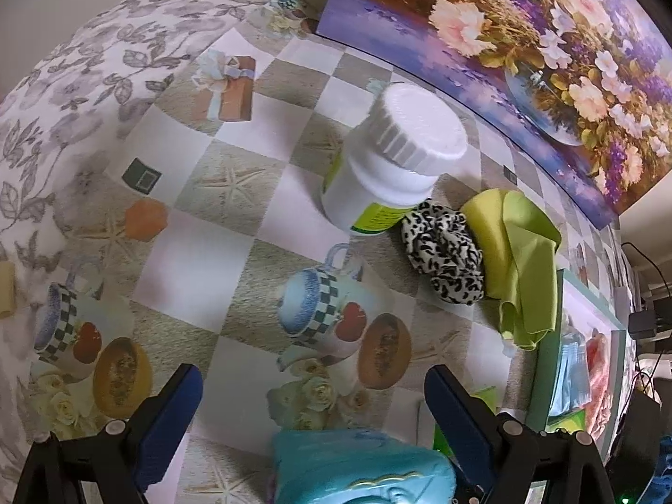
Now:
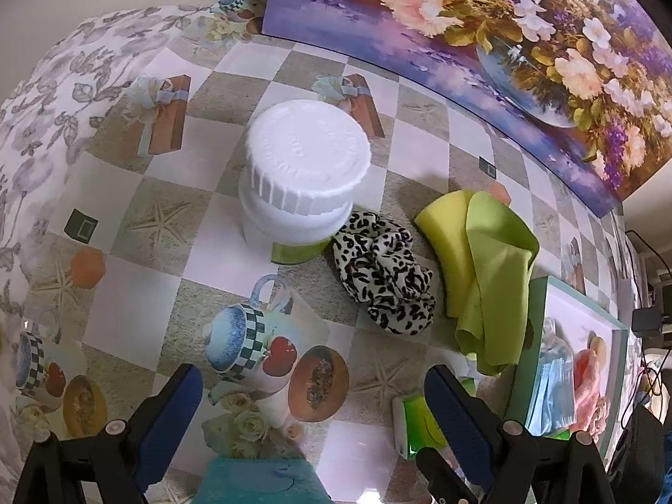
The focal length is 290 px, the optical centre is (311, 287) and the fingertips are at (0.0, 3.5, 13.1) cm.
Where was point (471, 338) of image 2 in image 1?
[513, 311]
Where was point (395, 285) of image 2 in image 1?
[459, 256]
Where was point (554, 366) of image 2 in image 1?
[571, 349]
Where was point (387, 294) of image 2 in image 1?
[451, 264]
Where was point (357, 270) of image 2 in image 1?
[424, 243]
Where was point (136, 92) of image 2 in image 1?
[206, 62]
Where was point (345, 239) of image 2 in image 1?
[414, 215]
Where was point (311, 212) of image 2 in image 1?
[425, 172]
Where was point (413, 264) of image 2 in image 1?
[469, 241]
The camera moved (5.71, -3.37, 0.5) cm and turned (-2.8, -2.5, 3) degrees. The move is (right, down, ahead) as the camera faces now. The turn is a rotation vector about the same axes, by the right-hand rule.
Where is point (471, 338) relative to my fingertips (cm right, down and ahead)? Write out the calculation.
Same point in image 1: (513, 311)
Lens distortion: too large to triangulate
Depth by eye ≈ 18.1 cm
Right of the camera ≈ 11.3 cm
Down from the camera ≈ 3.6 cm
From the fingertips = (right, down, depth) − fingertips = (11.3, 3.6, 18.1) − (0.0, 3.5, 13.1) = (11.3, 0.1, 5.0) cm
Would closing now pinch that exact spot? no
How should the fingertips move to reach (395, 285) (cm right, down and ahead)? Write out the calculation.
Same point in image 1: (459, 256)
Lens distortion: too large to triangulate
Depth by eye ≈ 16.7 cm
Right of the camera ≈ 5.0 cm
Down from the camera ≈ -0.1 cm
From the fingertips = (right, down, depth) − fingertips = (5.0, -0.1, 16.7) − (0.0, 3.5, 13.1) = (5.0, -3.6, 3.6) cm
Would closing now pinch that exact spot? no
